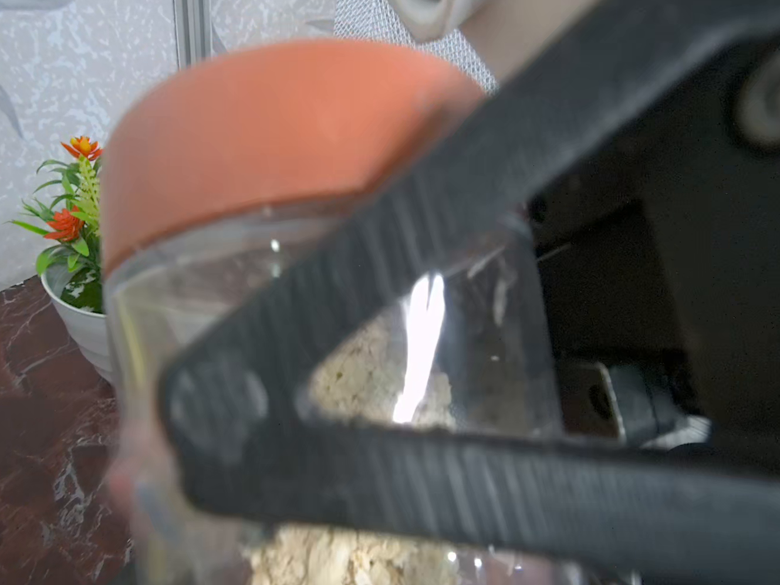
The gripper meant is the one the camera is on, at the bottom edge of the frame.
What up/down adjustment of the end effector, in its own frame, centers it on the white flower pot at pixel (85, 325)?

Down 4.5 cm.

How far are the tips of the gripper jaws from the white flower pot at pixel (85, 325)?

31.7 cm.

